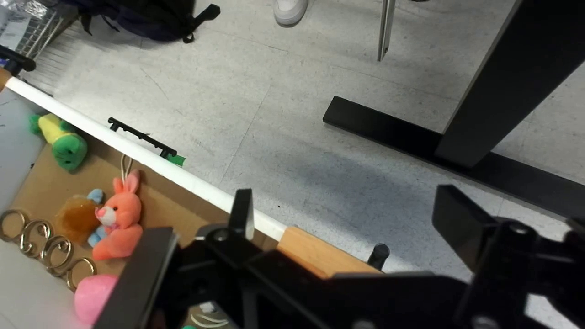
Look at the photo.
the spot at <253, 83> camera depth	36.5 inches.
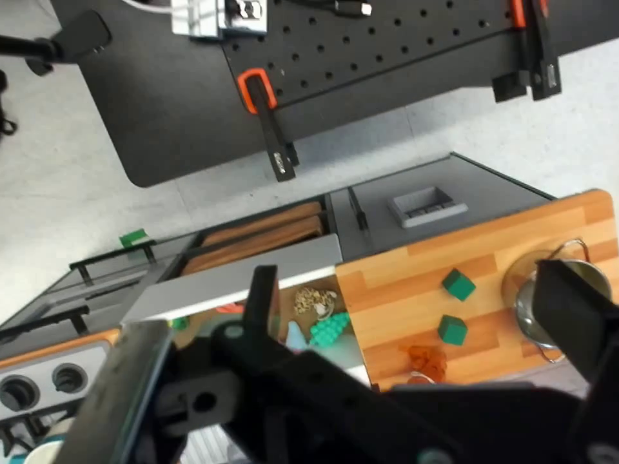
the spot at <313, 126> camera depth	18.7 inches.
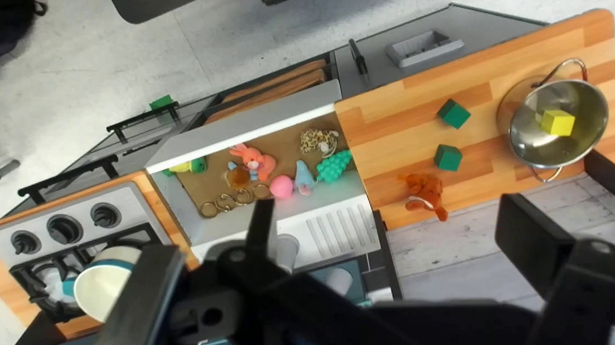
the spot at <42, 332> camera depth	30.8 inches.
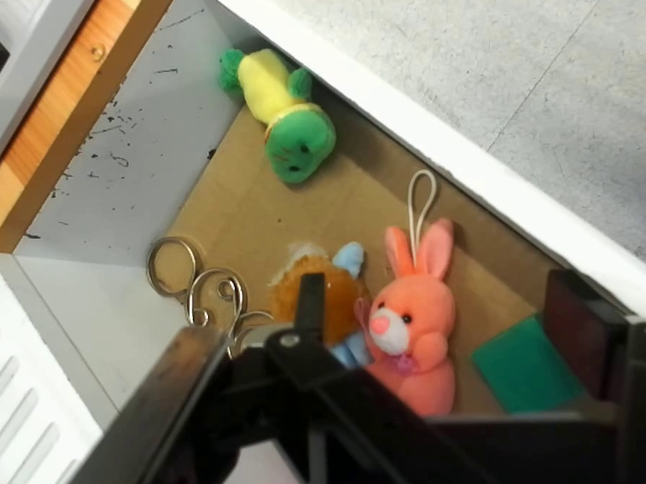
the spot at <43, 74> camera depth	8.8 inches.
